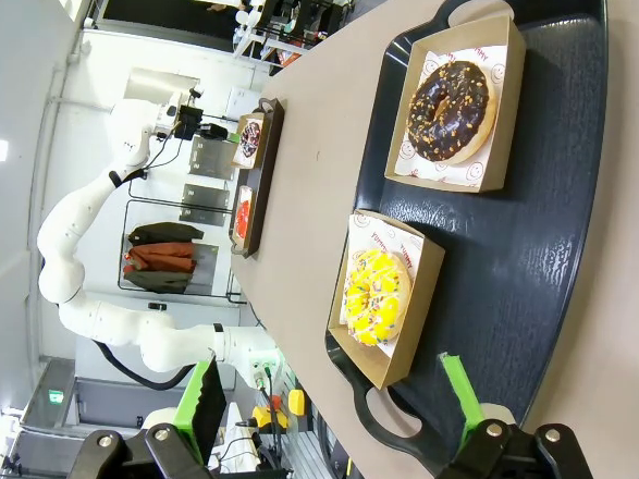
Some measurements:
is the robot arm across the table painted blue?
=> No, it's white.
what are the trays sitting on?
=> A plain beige tabletop.
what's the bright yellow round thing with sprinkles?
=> It's a yellow-frosted donut in a cardboard box.
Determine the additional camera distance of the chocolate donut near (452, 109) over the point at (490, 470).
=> Approximately 22.8 cm.
